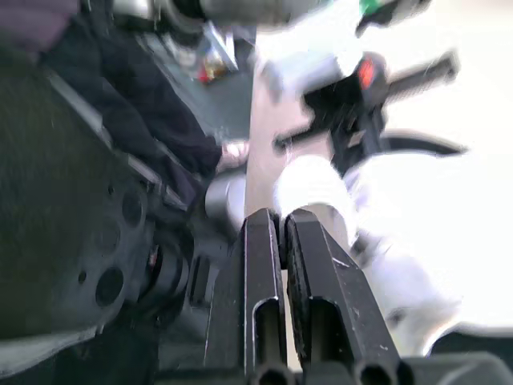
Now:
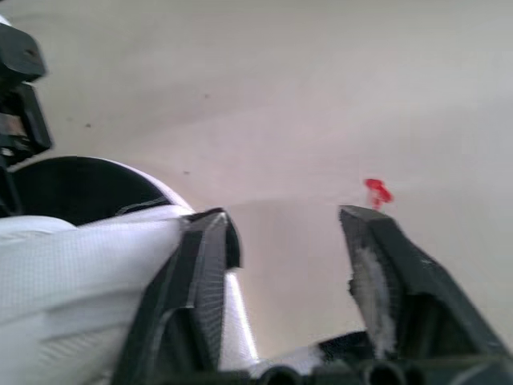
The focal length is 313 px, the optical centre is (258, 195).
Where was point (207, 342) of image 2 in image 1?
on the gripper
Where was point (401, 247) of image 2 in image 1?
on the gripper
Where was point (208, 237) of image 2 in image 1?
on the gripper
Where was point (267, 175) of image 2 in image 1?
out of view
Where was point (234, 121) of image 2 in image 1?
out of view
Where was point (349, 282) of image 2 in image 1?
on the gripper
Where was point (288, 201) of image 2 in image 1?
out of view
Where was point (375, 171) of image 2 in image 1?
out of view
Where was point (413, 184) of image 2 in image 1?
out of view
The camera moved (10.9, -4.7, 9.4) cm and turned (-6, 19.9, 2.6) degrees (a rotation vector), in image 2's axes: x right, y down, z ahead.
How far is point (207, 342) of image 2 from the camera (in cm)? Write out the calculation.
Same point in image 1: it moves with the camera, so can't triangulate
Depth by eye ≈ 6.8 cm
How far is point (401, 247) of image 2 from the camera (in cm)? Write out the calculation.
Same point in image 1: it moves with the camera, so can't triangulate
Depth by eye ≈ 7.2 cm
